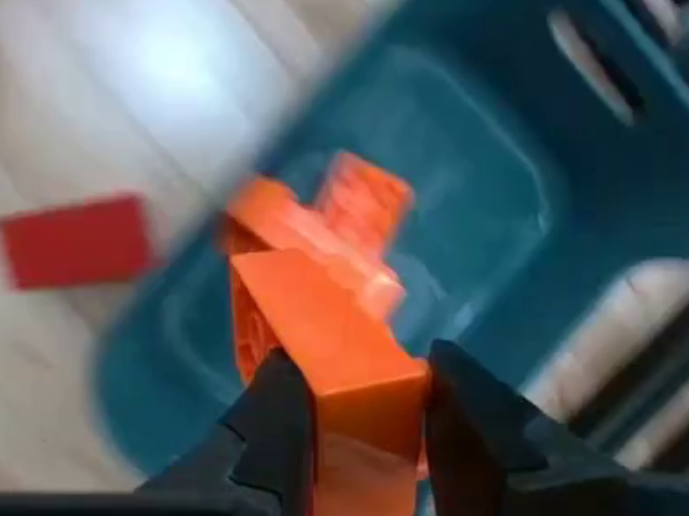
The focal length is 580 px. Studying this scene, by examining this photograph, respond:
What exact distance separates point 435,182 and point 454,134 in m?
0.022

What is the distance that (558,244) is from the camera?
26.4cm

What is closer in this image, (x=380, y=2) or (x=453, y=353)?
(x=453, y=353)

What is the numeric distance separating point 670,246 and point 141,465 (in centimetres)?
20.1

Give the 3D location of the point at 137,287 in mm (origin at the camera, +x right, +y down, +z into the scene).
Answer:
(-86, 12, 232)

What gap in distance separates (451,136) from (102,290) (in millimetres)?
164

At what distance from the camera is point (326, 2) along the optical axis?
0.241 meters

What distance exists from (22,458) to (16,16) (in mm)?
178

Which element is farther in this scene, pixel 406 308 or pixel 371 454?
pixel 406 308

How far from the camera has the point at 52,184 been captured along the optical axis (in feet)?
0.719

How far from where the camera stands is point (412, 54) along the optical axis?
249 millimetres

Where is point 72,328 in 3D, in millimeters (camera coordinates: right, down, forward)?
(-113, 29, 227)

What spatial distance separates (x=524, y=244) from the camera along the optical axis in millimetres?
271

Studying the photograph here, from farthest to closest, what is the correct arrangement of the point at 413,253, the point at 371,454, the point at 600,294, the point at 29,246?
the point at 413,253, the point at 600,294, the point at 29,246, the point at 371,454

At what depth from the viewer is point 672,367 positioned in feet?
0.950

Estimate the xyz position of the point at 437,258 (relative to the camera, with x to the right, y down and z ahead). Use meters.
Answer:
(0.041, 0.001, 0.264)

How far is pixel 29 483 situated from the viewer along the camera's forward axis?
0.749ft

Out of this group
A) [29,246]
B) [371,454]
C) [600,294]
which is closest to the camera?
[371,454]

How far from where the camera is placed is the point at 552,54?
21.7cm

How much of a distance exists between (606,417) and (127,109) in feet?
0.853

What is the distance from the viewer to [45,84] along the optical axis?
0.704ft

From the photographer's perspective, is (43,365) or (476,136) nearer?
(43,365)

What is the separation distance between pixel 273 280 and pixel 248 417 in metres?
0.057
